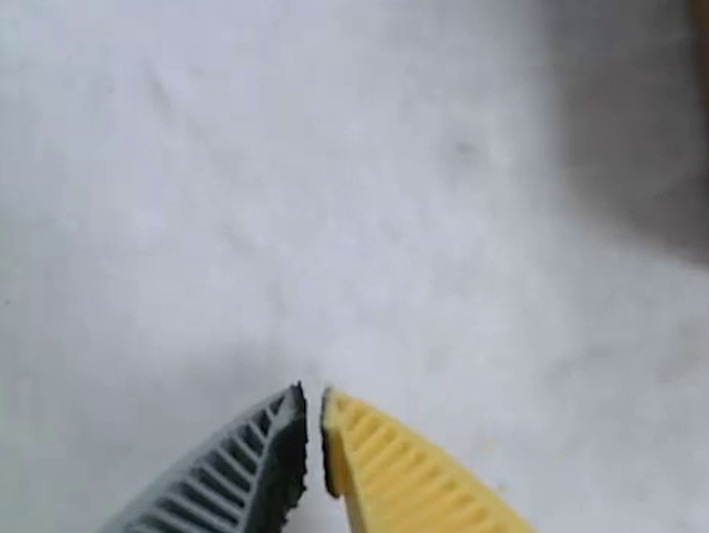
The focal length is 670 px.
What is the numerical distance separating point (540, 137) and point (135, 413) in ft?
0.436

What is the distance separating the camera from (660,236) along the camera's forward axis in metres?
0.179

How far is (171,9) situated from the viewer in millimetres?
194

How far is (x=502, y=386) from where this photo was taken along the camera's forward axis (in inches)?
6.95

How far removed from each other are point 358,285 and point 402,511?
89mm

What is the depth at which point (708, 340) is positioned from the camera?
175 mm

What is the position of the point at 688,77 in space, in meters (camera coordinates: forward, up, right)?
(0.184, 0.050, 0.090)

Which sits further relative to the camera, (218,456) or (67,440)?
(67,440)

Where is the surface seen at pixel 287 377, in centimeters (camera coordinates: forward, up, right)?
(18.1, -3.0, -1.8)

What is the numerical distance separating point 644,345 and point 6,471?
0.568 feet

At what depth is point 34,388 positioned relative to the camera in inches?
7.26

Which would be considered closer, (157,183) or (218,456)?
(218,456)

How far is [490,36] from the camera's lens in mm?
188

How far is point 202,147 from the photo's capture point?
189 mm

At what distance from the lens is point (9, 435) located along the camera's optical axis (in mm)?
183

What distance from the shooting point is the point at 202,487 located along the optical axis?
10.0 centimetres

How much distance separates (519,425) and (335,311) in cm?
5.6

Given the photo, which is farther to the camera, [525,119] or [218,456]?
[525,119]

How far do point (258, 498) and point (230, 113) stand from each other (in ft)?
0.391

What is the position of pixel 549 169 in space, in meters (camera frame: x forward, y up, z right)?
(0.183, 0.026, 0.052)
